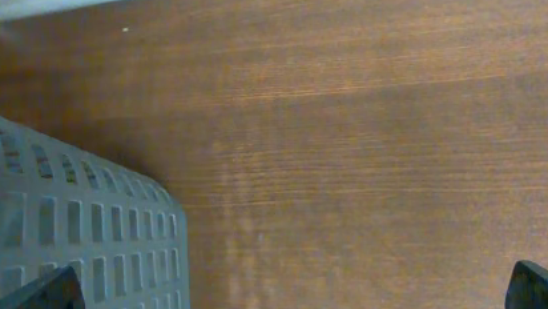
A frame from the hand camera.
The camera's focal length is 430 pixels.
The surface at (x=115, y=63) nearer to the lens than the surface at (x=382, y=85)?
(a) Yes (b) No
(b)
From the camera's point of view, is the surface at (x=474, y=103) more than 310 mm away?
(a) Yes (b) No
(a)
the surface at (x=60, y=73) vs the surface at (x=402, y=91), which is further away
(a) the surface at (x=60, y=73) (b) the surface at (x=402, y=91)
(a)
At what distance from the camera does the surface at (x=196, y=19) appear?
(a) 499 mm (b) 255 mm (c) 66 mm (d) 130 mm
(a)
Guess how far the surface at (x=337, y=303) is from the lens.
(a) 402 mm (b) 193 mm
(a)
